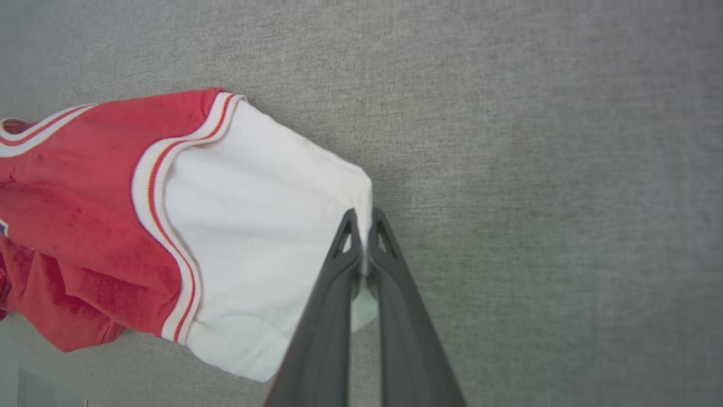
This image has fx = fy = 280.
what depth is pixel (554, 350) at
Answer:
10.8 centimetres
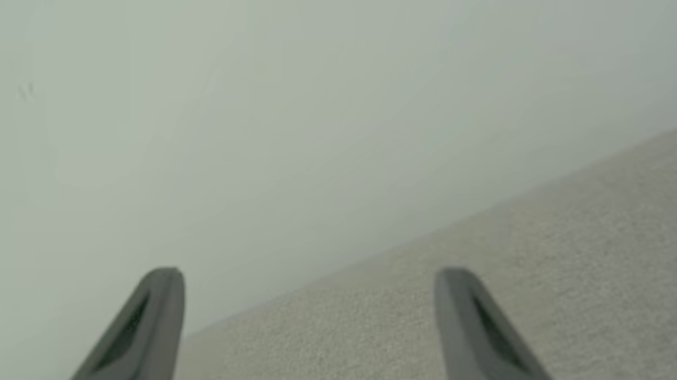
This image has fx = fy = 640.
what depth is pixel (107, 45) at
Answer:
60.7 centimetres
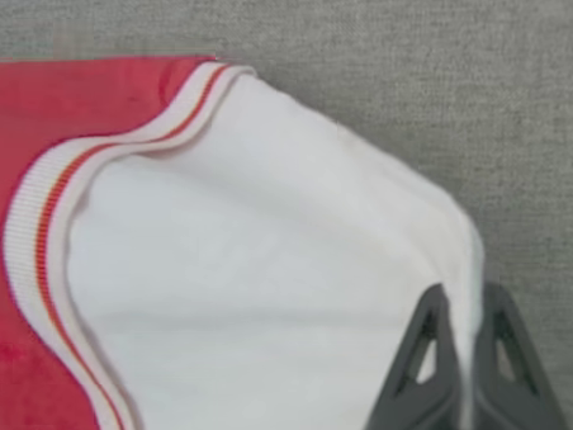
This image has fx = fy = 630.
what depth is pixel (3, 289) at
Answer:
16.3 centimetres
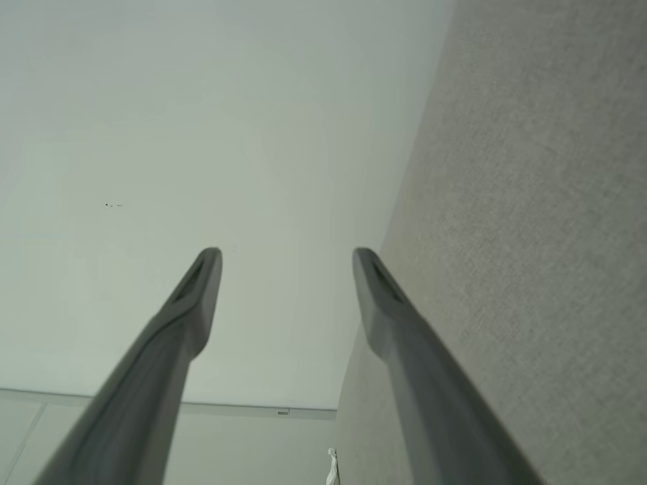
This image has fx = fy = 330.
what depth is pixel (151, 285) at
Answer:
75.2 centimetres
